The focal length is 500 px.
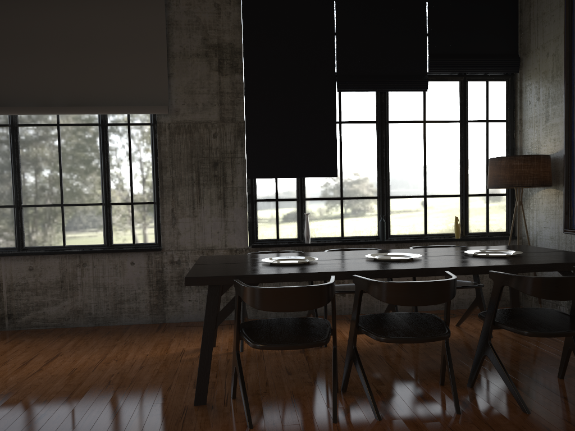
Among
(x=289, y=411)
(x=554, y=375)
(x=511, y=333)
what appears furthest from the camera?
(x=511, y=333)

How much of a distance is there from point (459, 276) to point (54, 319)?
549cm

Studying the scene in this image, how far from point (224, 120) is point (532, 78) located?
4147mm

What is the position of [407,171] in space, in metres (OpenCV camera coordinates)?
(1.68, -0.84, 6.93)

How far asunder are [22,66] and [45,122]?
0.71 meters

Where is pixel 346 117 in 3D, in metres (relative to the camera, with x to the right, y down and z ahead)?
(0.81, -1.57, 6.80)

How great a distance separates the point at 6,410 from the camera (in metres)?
3.85

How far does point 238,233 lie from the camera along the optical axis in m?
6.64

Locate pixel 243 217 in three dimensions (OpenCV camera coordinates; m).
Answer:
(-0.58, -0.19, 6.63)

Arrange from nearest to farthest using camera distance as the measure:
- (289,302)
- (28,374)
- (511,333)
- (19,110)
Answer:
(289,302) < (28,374) < (511,333) < (19,110)

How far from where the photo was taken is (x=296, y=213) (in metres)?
6.80

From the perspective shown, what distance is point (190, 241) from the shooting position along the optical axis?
658 cm

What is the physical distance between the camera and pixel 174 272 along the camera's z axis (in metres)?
6.58

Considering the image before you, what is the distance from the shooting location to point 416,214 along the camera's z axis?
22.9 feet

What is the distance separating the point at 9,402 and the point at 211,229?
3202 mm

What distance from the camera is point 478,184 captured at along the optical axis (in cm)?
704

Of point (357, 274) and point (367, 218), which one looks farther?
point (367, 218)

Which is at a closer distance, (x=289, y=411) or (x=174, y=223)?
(x=289, y=411)

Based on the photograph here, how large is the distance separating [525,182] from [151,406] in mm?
4851

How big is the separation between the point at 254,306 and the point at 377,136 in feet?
13.8

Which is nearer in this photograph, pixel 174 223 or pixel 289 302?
pixel 289 302

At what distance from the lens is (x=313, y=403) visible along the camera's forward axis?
3831 millimetres

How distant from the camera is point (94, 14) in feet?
20.5
